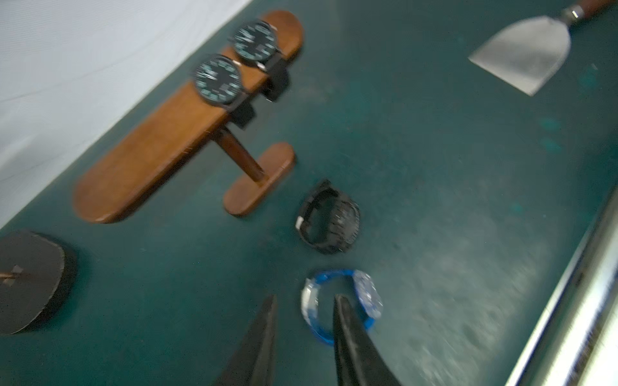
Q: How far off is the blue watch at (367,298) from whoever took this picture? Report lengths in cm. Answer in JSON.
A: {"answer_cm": 21.8}
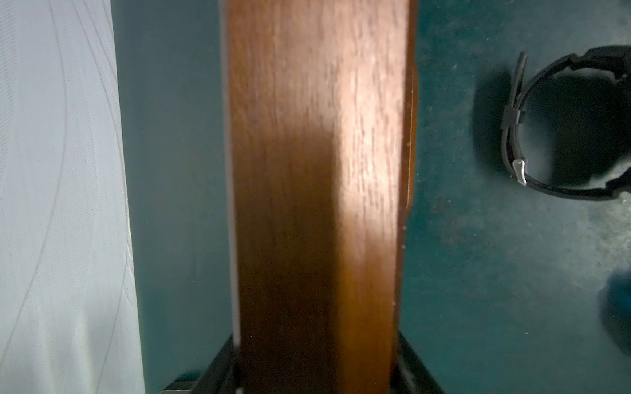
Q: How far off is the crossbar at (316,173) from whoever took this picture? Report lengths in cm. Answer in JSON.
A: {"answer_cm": 5.9}
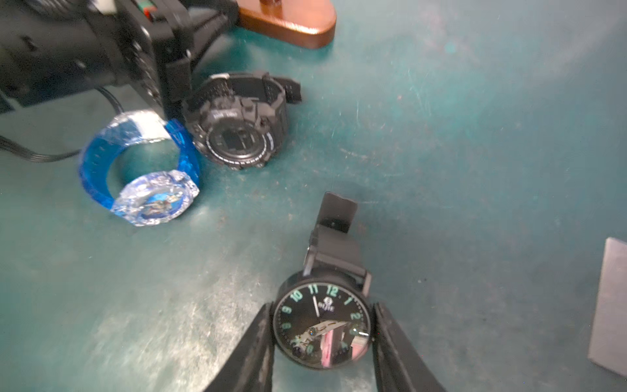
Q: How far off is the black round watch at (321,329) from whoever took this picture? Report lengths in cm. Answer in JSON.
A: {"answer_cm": 9.7}
